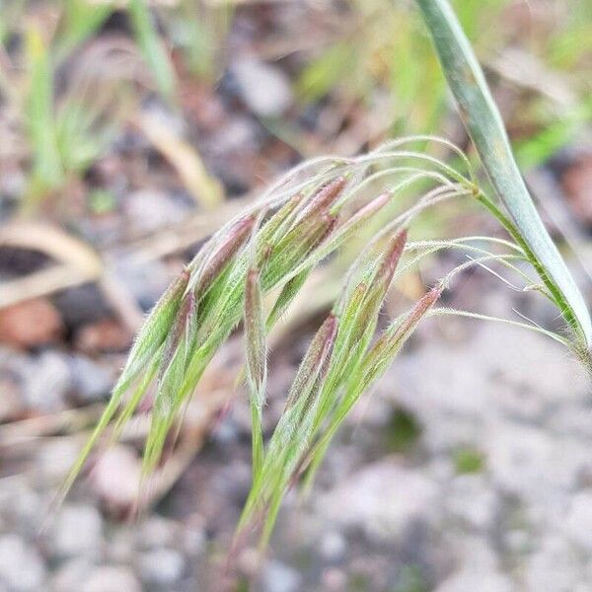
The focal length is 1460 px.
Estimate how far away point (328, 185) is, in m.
0.19
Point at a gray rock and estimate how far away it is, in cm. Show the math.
Position in the image: (383, 500)
Edges: (319, 503), (437, 497)
Size in the image = √((437 − 319)² + (503 − 497)²) = 118 px
Physical size ≈ 2.4 cm
Distance = focal length × physical size / size in the image = 1460 × 2.4 / 118 = 29.7 cm
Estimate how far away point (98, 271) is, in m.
0.34
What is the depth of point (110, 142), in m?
0.38
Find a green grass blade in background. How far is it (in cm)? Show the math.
Position in the image: (40, 116)
Edges: (35, 28), (44, 191)
Size in the image = √((44 − 35)² + (191 − 28)²) = 163 px
Physical size ≈ 3.8 cm
Distance = focal length × physical size / size in the image = 1460 × 3.8 / 163 = 34.0 cm
